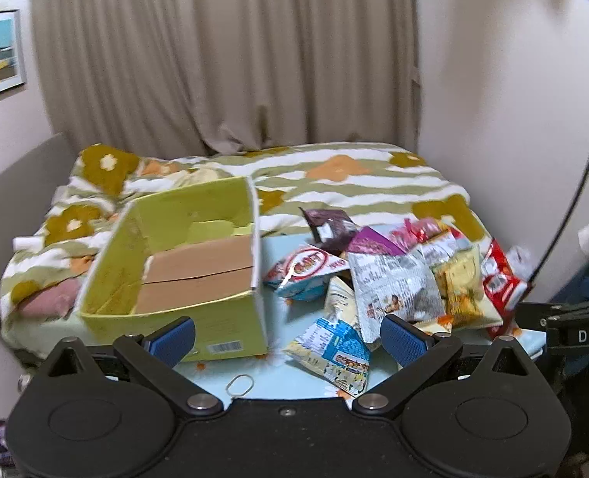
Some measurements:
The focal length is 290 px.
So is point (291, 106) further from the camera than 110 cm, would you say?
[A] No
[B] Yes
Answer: B
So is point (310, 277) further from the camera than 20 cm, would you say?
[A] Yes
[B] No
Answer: A
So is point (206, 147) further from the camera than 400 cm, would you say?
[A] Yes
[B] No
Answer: B
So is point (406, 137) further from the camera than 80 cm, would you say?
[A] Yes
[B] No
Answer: A
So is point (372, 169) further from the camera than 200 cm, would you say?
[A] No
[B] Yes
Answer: A
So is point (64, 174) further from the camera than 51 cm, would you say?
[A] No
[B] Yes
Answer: B
